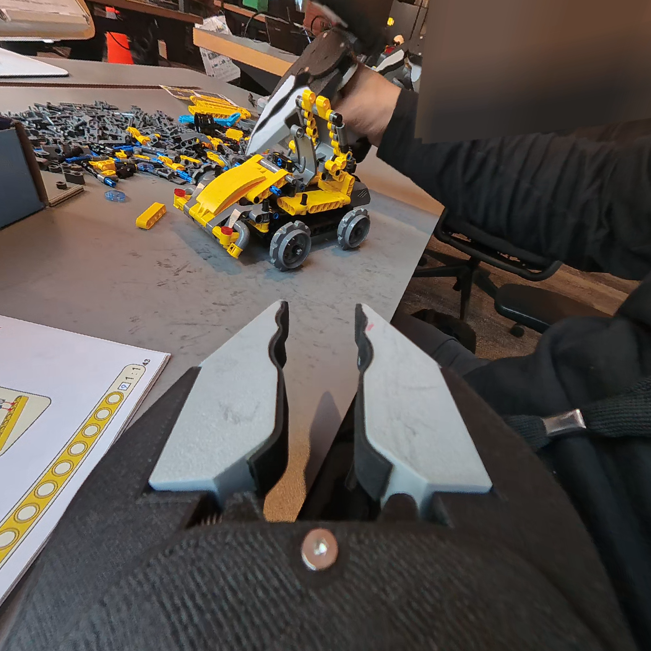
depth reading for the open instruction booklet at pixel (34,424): 13cm
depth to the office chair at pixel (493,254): 125cm
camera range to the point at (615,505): 15cm
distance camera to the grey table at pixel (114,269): 21cm
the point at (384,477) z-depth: 7cm
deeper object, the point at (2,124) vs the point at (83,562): the point at (2,124)
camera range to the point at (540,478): 6cm
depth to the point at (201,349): 18cm
